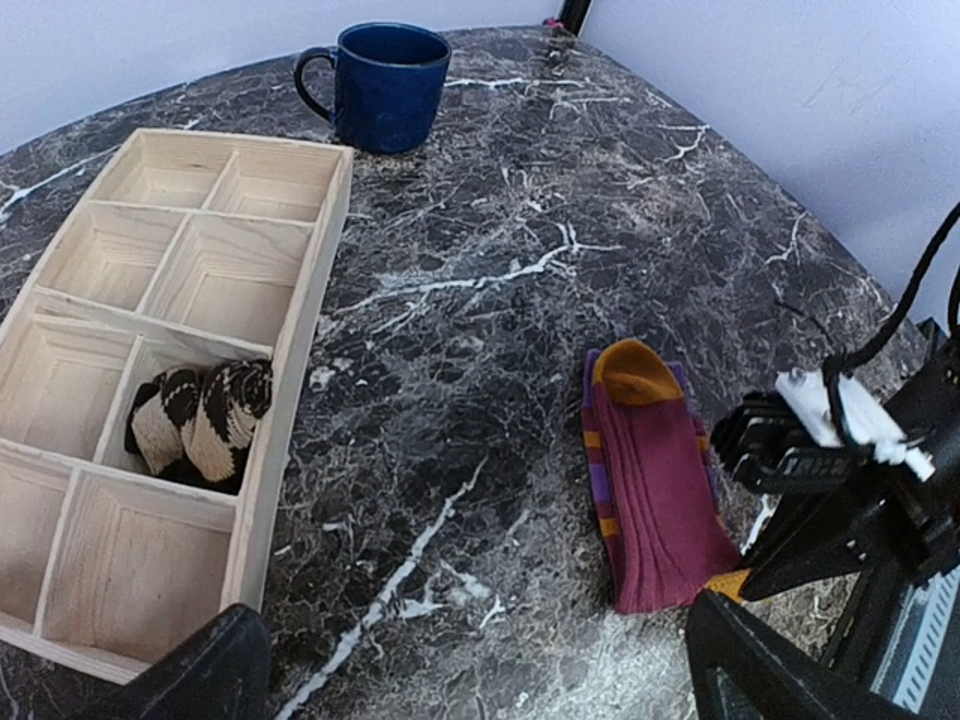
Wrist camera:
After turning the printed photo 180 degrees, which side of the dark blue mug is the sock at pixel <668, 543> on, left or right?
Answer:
left
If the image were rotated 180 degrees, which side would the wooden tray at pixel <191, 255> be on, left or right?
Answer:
right
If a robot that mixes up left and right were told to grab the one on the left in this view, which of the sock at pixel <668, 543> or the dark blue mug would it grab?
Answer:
the sock
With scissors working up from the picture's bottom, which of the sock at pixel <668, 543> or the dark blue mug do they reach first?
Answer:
the sock
